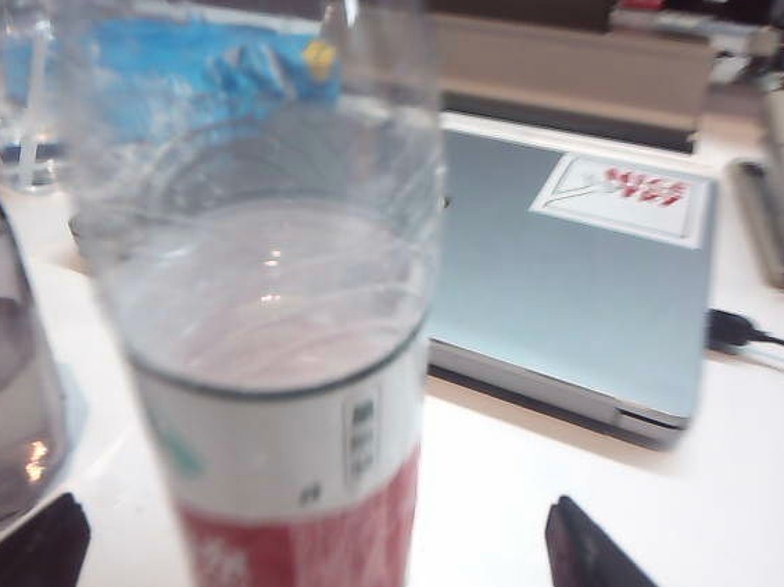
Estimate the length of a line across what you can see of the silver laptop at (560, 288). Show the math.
Physical size ≈ 12.2 cm
Opposite edges: (442, 270), (705, 310)
Size in pixels = √((705 − 442)² + (310 − 270)²) = 266 px
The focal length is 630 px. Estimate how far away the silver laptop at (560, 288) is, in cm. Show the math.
Depth = focal length × physical size / size in pixels = 630 × 12.2 / 266 = 28.9 cm
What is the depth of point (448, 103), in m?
0.573
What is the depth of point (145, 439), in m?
0.252
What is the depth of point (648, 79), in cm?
53.8
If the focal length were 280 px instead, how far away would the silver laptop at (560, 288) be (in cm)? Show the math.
Depth = focal length × physical size / size in pixels = 280 × 12.2 / 266 = 12.8 cm
